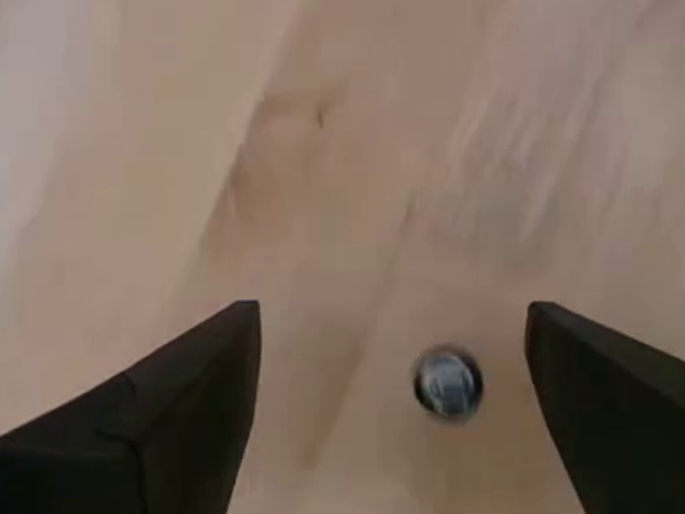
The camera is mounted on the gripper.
[request] How far are the tips of the gripper jaws from the small battery near 446,381, in centimeters?
[reply] 2.8 cm
